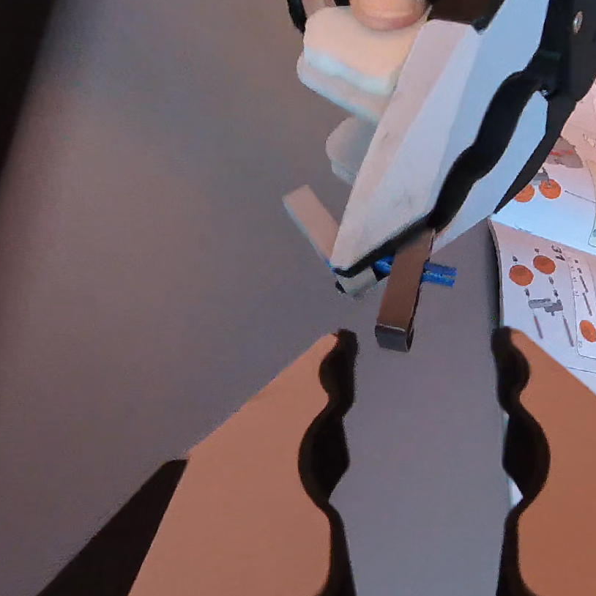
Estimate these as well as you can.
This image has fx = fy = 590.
Q1. How far is the beam seen at (405, 290) from where the picture was taken? (in centimetres)
A1. Close to 14.4cm.

Q2. How far is the grey table seen at (157, 214) from where the picture was taken? (in centimetres)
A2. Close to 26.2cm.

Q3. How far is the open instruction booklet seen at (591, 313) from where the picture was taken? (in centimetres)
A3. Close to 31.6cm.

Q4. How far is the surface at (261, 482) from where the picture was taken? (in centimetres)
A4. Close to 8.9cm.

Q5. How far is the surface at (45, 209) from where the picture was taken? (in centimetres)
A5. Close to 24.8cm.

Q6. How far is the surface at (252, 575) from where the picture was taken? (in centimetres)
A6. Close to 7.3cm.

Q7. Find the real distance, not the image one, between the beam seen at (405, 290) and the open instruction booklet seen at (591, 313). (in centimetres)
A7. They're about 22.3cm apart.

